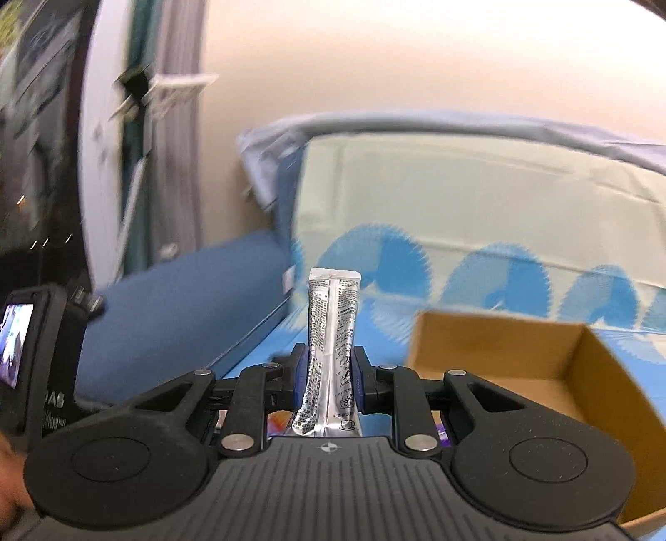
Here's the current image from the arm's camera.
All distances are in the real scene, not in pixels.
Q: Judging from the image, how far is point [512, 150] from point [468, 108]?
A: 20.6 centimeters
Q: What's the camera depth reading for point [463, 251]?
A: 65.1 centimeters
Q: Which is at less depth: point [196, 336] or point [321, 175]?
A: point [196, 336]
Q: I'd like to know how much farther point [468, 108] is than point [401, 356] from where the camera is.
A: 14.7 centimeters
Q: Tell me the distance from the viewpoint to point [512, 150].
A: 59.1 centimeters
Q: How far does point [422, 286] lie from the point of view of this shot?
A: 68.7 centimeters
